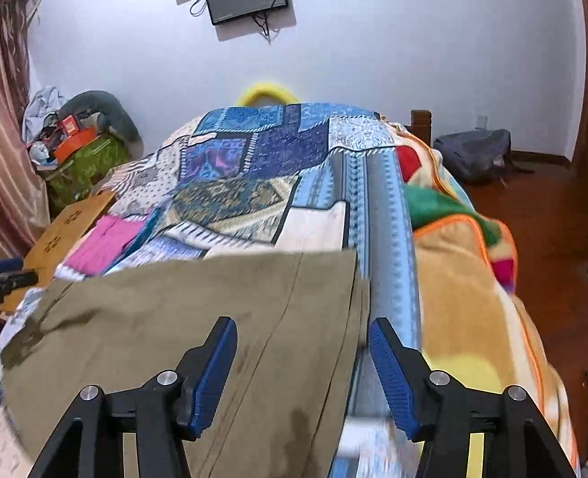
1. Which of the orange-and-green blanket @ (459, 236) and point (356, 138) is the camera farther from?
point (356, 138)
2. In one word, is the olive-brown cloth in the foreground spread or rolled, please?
Spread
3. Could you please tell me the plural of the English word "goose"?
It is "geese".
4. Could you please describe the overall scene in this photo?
This is an indoor room with a pale wall and a dark reddish-brown floor, where colourful fabrics cover what looks like a bed. A large olive-brown cloth lies across the front, with the gripper's blue-padded fingers above it. Various belongings are piled at the left, and a dark bag-like item sits further back on the right.
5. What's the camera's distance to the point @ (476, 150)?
1.131 metres
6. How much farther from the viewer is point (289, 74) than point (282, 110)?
0.578 metres
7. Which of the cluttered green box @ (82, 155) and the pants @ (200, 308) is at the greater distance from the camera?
the cluttered green box
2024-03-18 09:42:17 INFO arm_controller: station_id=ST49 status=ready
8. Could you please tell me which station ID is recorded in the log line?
The recorded station ID is ST49.
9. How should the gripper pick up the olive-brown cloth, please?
Pinch a fold gently, then lift slowly.
